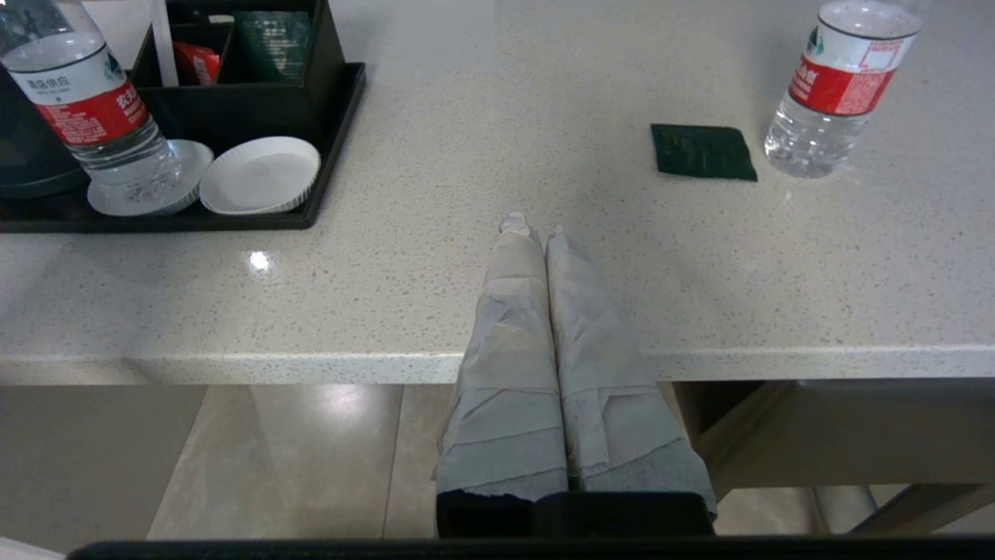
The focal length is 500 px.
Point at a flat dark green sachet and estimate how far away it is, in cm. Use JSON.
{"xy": [703, 152], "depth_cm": 45.2}
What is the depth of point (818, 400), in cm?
39.8
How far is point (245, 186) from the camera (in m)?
0.43
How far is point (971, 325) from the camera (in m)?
0.33
